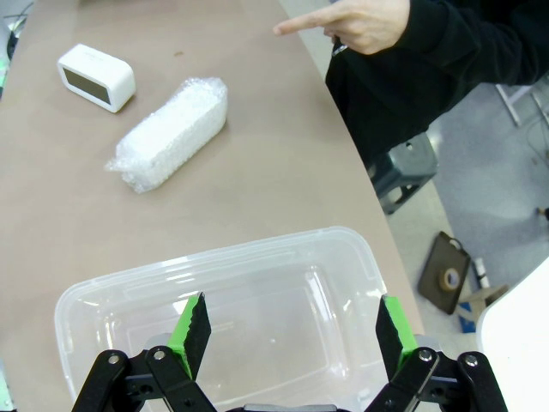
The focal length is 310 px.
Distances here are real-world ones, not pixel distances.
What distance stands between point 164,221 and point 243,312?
0.496 feet

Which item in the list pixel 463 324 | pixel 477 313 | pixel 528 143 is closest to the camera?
pixel 477 313

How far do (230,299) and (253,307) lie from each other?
0.030m

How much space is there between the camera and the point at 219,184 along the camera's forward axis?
0.415 m

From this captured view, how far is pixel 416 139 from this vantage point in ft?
3.860

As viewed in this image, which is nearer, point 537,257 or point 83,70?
point 83,70

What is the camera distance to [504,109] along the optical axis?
2.234 metres

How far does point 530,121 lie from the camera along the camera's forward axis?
2.301 metres

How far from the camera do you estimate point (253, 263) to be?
0.324 metres

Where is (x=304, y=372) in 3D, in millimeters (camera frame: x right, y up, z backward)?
(37, -202, -355)

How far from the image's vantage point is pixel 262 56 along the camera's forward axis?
0.513 meters

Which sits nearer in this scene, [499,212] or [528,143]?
[499,212]

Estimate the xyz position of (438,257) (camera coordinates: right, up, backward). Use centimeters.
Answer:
(86.4, -23.7, -147.9)

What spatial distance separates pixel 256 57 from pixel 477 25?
37.4 centimetres

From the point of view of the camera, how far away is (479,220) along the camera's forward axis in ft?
5.567

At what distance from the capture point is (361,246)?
1.031ft

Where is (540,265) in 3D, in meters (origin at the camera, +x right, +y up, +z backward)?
(0.621, -0.125, -0.527)

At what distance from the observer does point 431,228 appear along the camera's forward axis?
61.21 inches

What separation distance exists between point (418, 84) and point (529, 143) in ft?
8.987

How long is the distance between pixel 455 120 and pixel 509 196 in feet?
2.323

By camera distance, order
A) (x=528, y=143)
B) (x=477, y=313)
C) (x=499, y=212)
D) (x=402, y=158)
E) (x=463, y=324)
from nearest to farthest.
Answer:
1. (x=402, y=158)
2. (x=477, y=313)
3. (x=463, y=324)
4. (x=499, y=212)
5. (x=528, y=143)

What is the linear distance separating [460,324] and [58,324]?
1.750m
